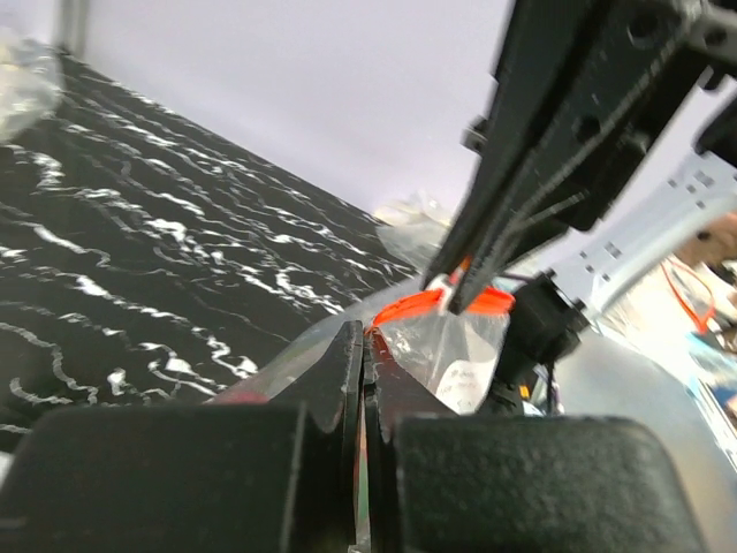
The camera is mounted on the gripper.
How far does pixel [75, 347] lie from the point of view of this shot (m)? approximately 0.353 meters
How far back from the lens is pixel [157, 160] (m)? approximately 0.583 meters
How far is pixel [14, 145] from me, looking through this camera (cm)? approximately 48.3 centimeters
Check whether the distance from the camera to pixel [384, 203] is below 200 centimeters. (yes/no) yes
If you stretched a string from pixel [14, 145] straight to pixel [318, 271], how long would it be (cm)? approximately 36.0 centimeters
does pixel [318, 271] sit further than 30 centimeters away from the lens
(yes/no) yes
